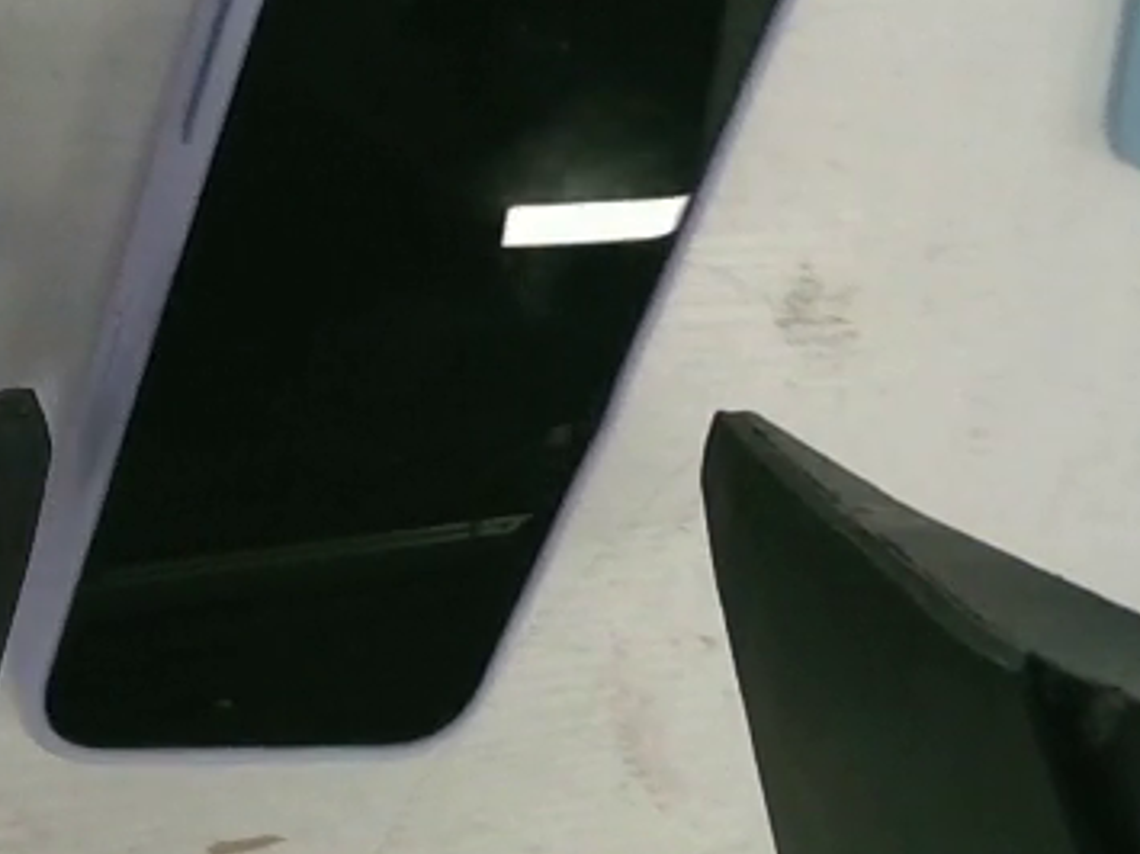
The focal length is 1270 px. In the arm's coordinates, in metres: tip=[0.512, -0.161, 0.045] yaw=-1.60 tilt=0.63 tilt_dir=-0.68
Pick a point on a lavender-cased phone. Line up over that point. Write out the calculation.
Lavender-cased phone: at (435, 194)
Spot straight below the gripper: (312, 361)
Offset right in the image ≈ 0.017 m
Offset up in the image ≈ 0.022 m
Image right, in the arm's axes = (cos(yaw), sin(yaw)) = (cos(-1.60), sin(-1.60)) = (-0.029, -1.000)
Image up, in the arm's axes = (-sin(yaw), cos(yaw)) = (1.000, -0.029)
Move = offset right · image right + offset up · image up = 0.017 · (-0.029, -1.000) + 0.022 · (1.000, -0.029) = (0.022, -0.018) m
New position = tip + move = (0.512, -0.161) + (0.022, -0.018) = (0.534, -0.179) m
Length of the move = √(0.022² + (-0.018)²) = 0.028 m
Lined up before the move (within 0.02 m)? 0.028 ≥ 0.02, so no
